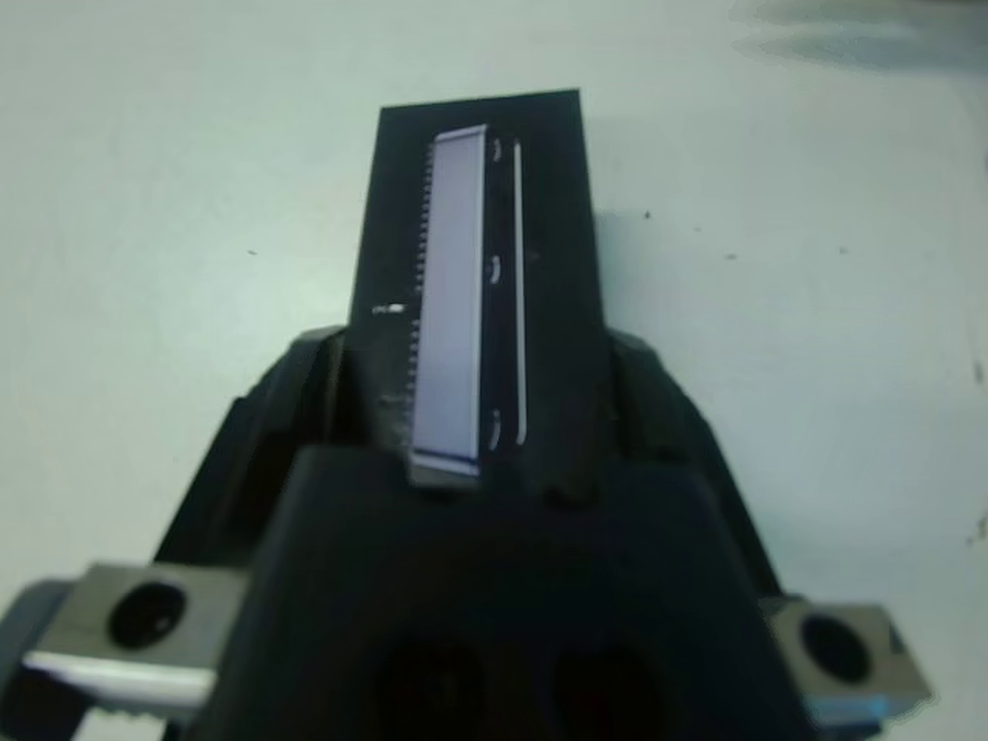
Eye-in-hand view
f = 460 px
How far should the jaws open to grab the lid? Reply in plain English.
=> Looks like 0.055 m.
